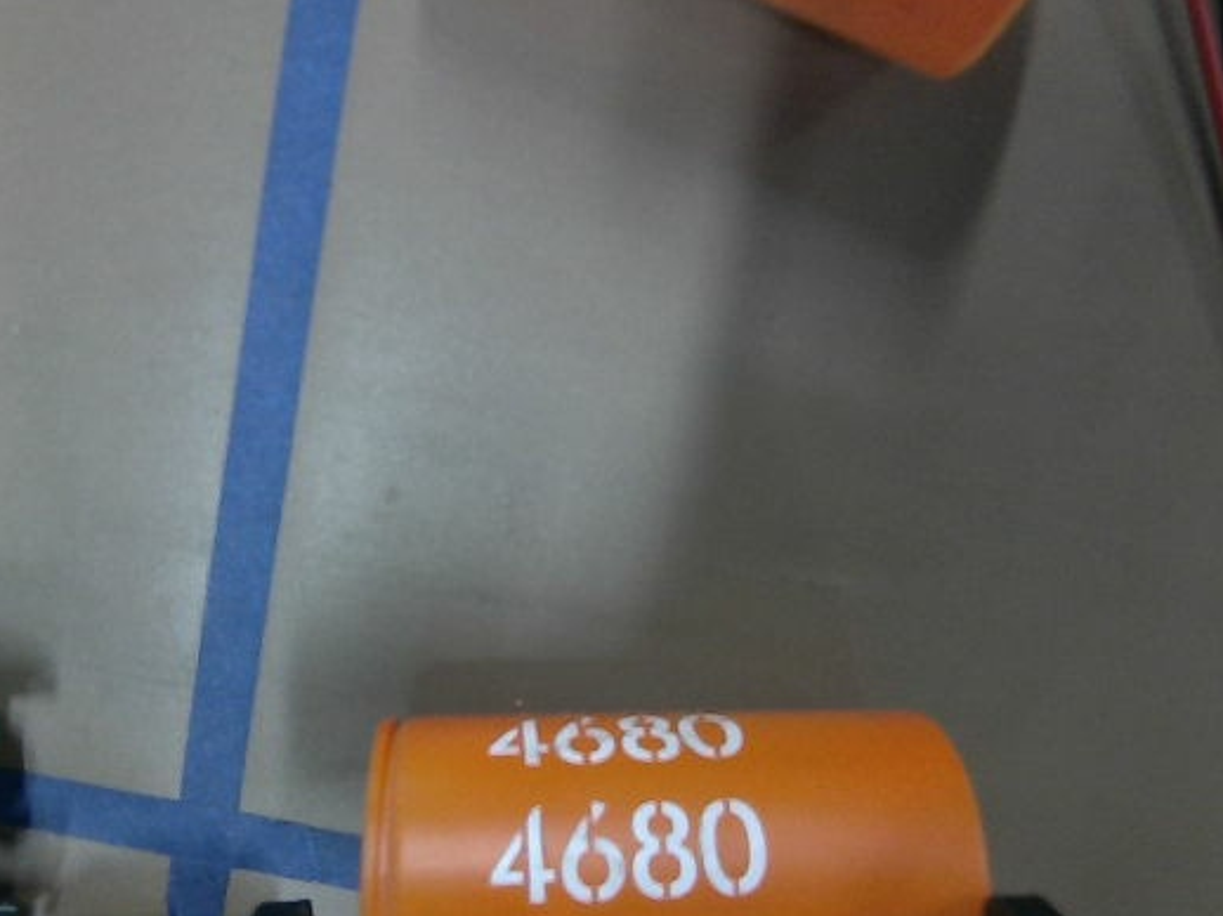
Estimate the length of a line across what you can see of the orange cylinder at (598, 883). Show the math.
Real size ≈ 7.9 cm
Endpoints: (362, 889), (987, 875)
Size in pixels = sqrt((987 - 362)^2 + (889 - 875)^2) = 625 px
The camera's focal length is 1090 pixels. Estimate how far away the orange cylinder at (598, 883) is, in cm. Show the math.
Distance from the camera = focal length * real size / size in pixels = 1090 * 7.9 / 625 = 13.8 cm
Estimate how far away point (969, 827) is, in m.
0.142
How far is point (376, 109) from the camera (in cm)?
16.5
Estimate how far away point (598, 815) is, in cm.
13.9
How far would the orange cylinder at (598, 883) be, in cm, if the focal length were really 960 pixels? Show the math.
Distance from the camera = focal length * real size / size in pixels = 960 * 7.9 / 625 = 12.1 cm
